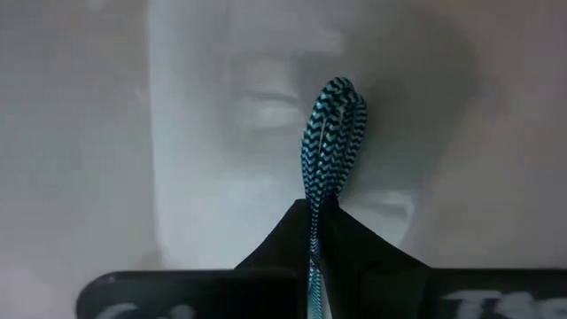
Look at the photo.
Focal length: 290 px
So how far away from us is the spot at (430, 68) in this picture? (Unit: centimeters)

9.0

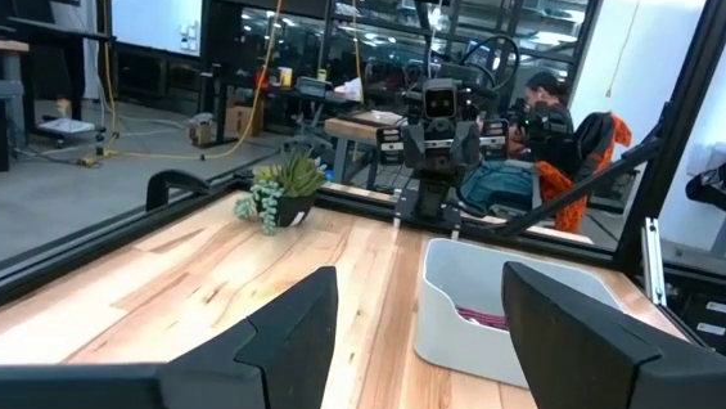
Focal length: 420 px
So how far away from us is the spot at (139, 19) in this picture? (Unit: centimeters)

406.2

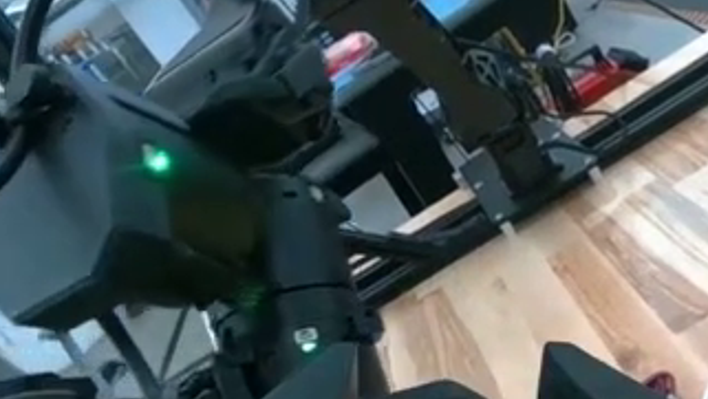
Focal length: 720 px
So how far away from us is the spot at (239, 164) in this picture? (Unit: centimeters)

26.9

